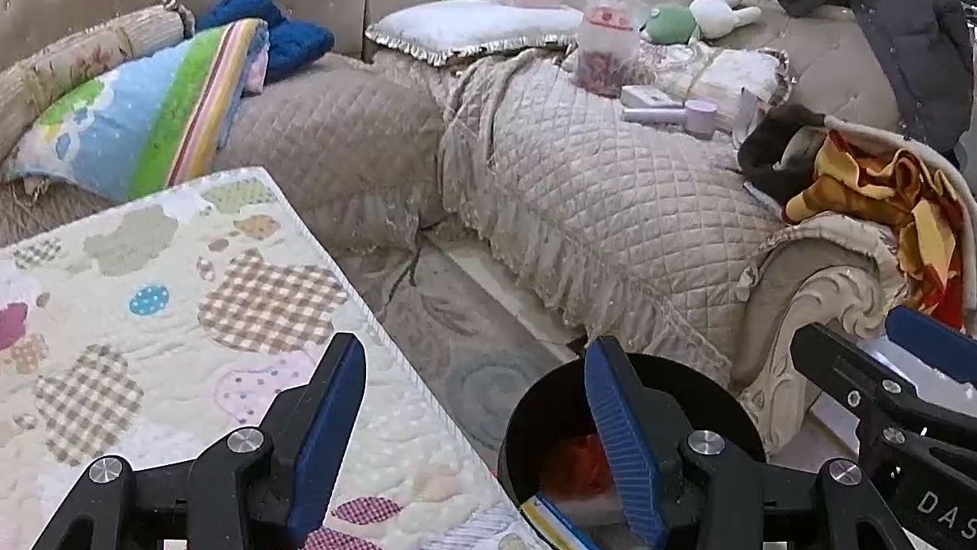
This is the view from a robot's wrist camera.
**Does a 0.2 m opening suffice to grasp the quilted cloth seen at 635,230 across its width?**
No

**When you look at this photo, can you tell me which of the two, the patterned quilted cover seen at 159,321 or the quilted cloth seen at 635,230, is positioned farther away from the camera that took it?**
The quilted cloth

**How far apart are the patterned quilted cover seen at 159,321 and the quilted cloth seen at 635,230 in real space, point to point?**
0.708 m

